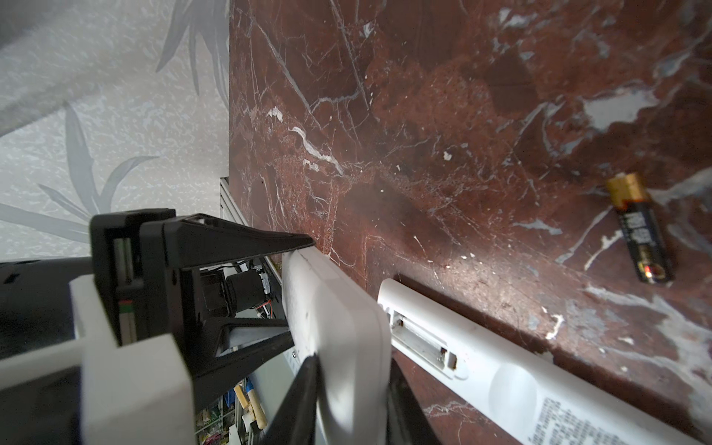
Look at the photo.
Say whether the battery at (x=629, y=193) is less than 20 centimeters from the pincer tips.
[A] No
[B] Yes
[B] Yes
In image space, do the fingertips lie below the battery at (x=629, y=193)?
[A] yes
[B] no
[A] yes
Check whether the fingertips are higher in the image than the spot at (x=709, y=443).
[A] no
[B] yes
[B] yes
